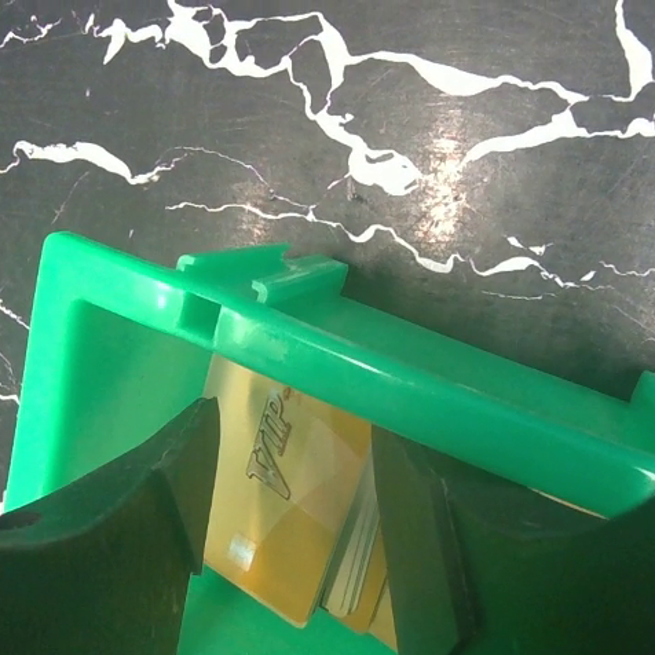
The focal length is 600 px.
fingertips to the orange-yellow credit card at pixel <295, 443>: 2.0 cm
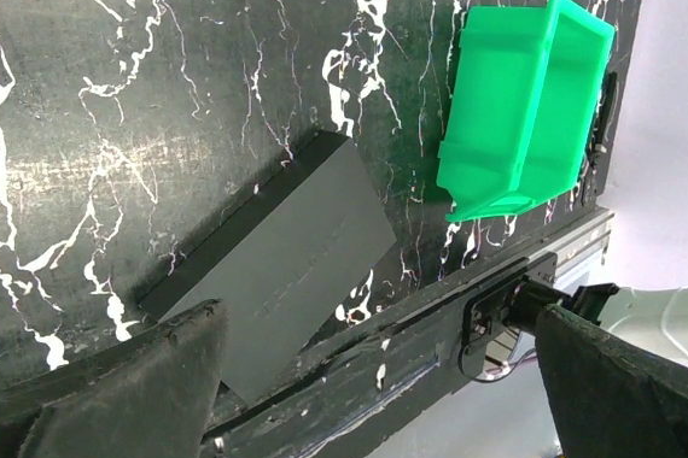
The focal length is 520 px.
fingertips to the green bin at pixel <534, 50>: 29.4 cm
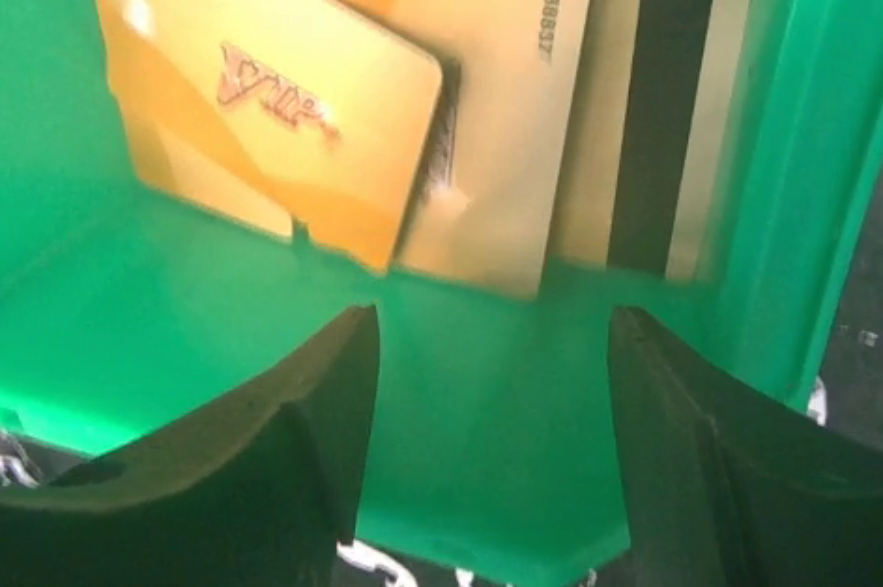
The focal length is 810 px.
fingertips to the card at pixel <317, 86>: 5.4 cm
